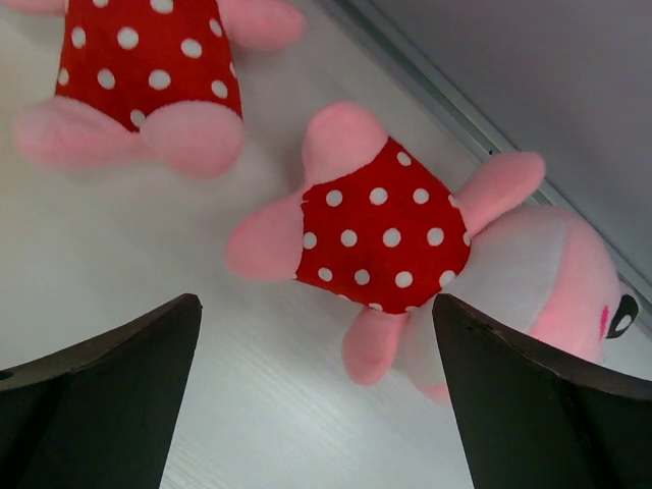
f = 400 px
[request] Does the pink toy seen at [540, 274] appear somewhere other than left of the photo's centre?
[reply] Yes.
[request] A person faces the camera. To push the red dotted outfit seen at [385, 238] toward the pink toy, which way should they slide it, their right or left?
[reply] Left.
